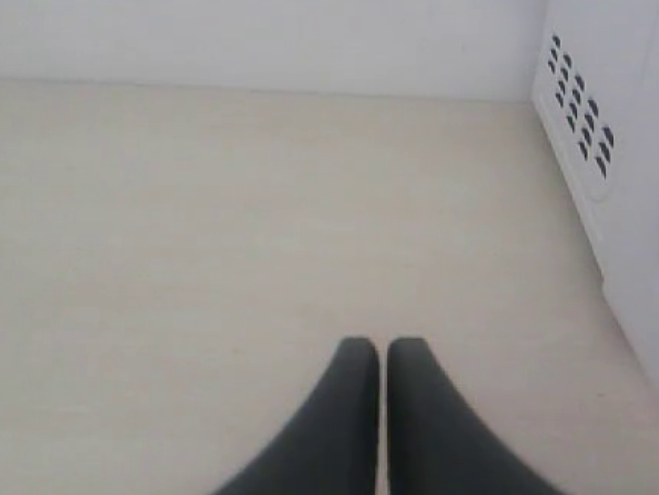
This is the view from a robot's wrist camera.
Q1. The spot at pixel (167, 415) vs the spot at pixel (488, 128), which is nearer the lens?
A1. the spot at pixel (167, 415)

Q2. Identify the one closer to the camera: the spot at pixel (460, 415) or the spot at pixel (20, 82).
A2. the spot at pixel (460, 415)

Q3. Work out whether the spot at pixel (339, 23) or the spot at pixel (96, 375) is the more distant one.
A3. the spot at pixel (339, 23)

